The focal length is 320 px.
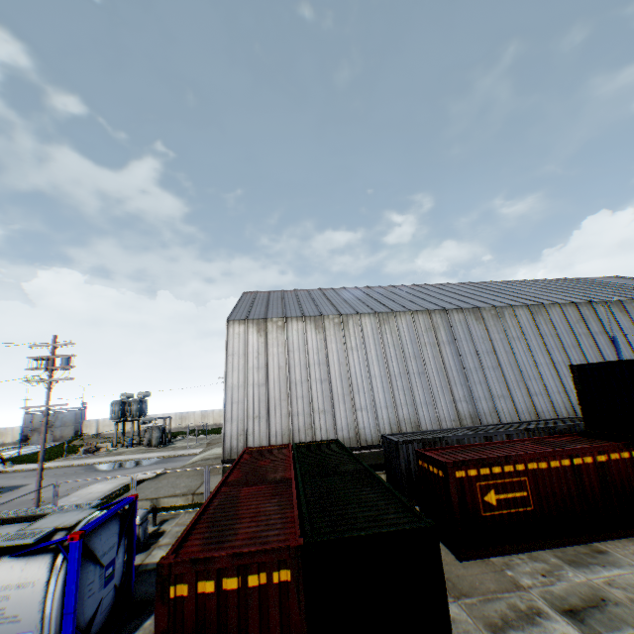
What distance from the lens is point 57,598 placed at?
22.5ft

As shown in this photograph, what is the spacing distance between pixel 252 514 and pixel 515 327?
2530 cm

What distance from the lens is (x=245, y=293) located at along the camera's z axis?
35125mm

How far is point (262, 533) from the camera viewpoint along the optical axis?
6.70 m

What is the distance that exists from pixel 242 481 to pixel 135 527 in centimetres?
330

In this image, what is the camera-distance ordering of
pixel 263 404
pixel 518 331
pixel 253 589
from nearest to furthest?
pixel 253 589, pixel 263 404, pixel 518 331

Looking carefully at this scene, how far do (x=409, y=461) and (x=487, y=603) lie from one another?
7447mm

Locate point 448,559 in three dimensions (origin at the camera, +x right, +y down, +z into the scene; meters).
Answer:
(4.34, 8.02, 10.49)

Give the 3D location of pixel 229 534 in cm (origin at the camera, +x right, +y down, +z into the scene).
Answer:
(-189, 468, 682)

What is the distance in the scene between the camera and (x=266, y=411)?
2116cm

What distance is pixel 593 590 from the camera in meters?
8.46

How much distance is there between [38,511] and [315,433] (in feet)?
46.7

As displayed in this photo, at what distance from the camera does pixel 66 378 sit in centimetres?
1748

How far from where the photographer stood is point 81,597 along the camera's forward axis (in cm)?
727

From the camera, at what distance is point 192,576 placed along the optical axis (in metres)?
5.61

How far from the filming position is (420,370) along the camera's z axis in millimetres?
23266

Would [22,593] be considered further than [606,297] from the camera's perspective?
No

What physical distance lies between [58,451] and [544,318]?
6181 cm

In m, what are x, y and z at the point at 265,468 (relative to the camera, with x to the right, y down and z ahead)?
(-2.04, 6.03, 12.65)

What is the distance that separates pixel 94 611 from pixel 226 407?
44.4 ft

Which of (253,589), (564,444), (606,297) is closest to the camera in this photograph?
(253,589)

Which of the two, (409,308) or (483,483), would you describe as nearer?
(483,483)

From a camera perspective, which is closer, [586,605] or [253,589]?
[253,589]
